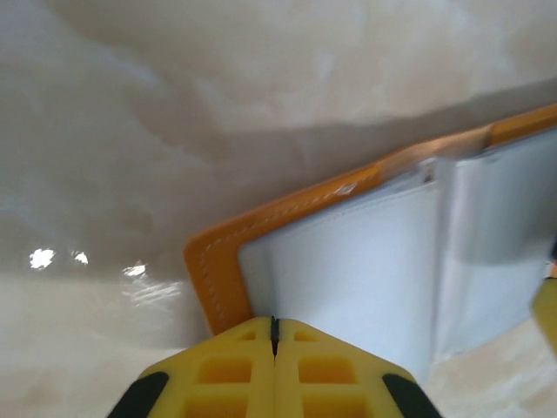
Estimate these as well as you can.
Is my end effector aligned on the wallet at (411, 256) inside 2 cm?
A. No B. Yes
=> A. No
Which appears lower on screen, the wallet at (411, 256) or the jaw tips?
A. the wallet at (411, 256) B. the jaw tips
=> B. the jaw tips
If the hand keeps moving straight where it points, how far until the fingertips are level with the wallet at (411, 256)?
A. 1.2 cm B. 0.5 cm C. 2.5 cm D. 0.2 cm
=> C. 2.5 cm
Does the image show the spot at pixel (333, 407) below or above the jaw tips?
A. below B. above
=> A. below
